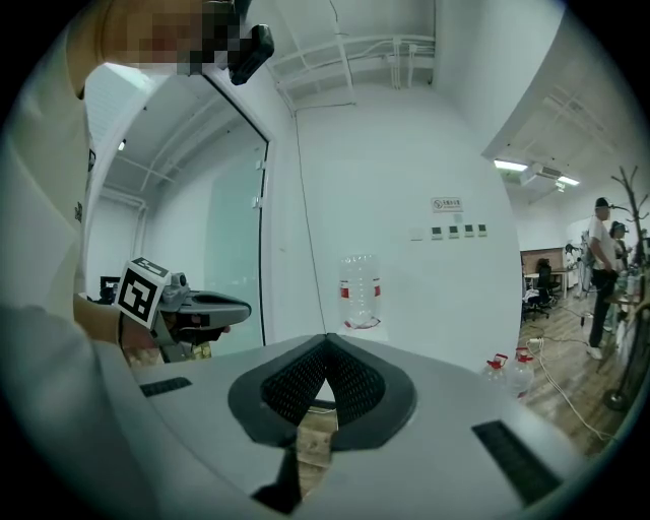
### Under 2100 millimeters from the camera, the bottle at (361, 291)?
yes

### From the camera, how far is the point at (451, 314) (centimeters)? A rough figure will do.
89 centimeters

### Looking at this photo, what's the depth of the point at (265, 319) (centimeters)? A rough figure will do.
95 centimeters

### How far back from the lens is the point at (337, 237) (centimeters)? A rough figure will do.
115 centimeters

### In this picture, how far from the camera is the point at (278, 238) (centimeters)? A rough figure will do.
116 centimeters

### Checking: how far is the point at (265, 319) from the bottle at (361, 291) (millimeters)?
646 millimeters

